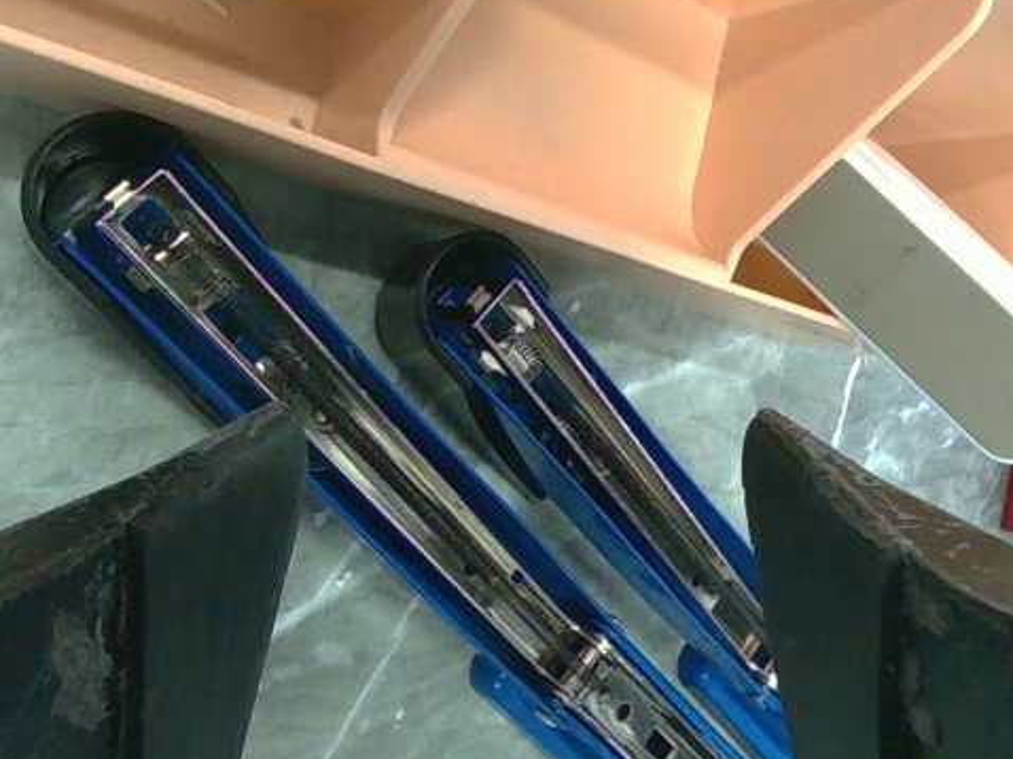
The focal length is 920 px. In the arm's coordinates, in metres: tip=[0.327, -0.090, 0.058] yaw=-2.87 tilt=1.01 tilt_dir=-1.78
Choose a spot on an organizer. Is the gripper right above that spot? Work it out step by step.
Organizer: at (556, 20)
Where the gripper would land: (436, 405)
Error right in the picture ~ 0.022 m
Error up in the picture ~ 0.074 m
Picture right, in the arm's axes = (cos(yaw), sin(yaw)) = (cos(-2.87), sin(-2.87)) = (-0.963, -0.268)
Picture up, in the arm's axes = (-sin(yaw), cos(yaw)) = (0.268, -0.963)
Move = error right * picture right + error up * picture up = 0.022 * (-0.963, -0.268) + 0.074 * (0.268, -0.963) = (-0.001, -0.077) m
New position = tip + move = (0.327, -0.090) + (-0.001, -0.077) = (0.326, -0.167) m
Distance to move = sqrt((-0.001)**2 + (-0.077)**2) = 0.077 m
Lined up (within 0.02 m)? 0.077 >= 0.02, so no
